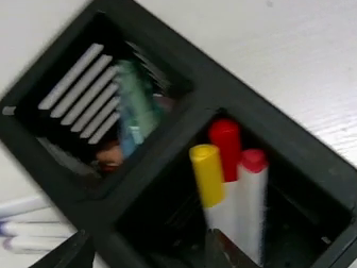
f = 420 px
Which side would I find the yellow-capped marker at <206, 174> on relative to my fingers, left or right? Right.
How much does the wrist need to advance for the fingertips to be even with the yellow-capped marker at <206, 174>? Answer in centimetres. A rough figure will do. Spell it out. Five centimetres.
